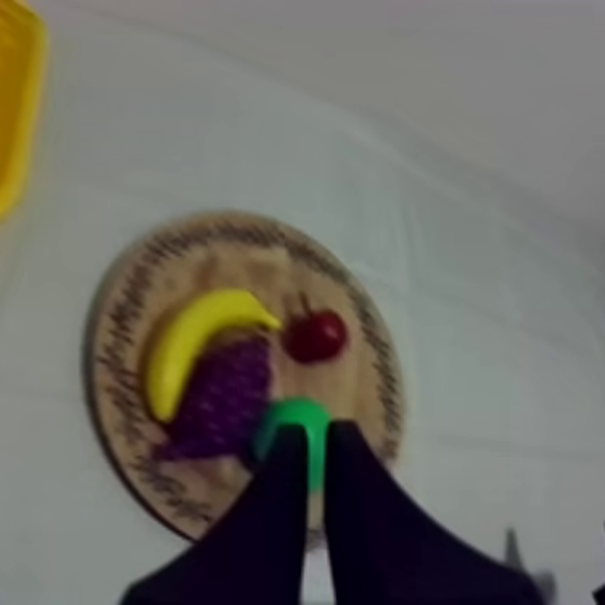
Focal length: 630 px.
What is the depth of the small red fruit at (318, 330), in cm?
58.7
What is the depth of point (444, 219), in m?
0.838
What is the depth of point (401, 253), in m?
0.754
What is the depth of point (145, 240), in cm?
52.6
